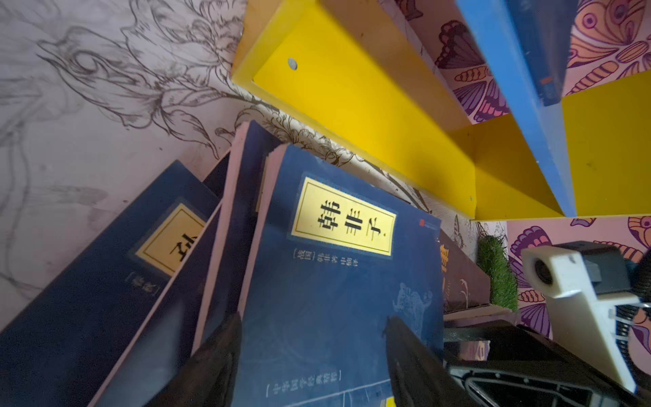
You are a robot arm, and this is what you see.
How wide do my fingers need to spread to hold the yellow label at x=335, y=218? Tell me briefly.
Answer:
2.9 cm or so.
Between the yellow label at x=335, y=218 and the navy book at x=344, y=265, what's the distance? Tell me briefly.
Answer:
approx 2.8 cm
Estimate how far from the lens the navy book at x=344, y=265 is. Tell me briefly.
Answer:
It's about 14.0 cm away.
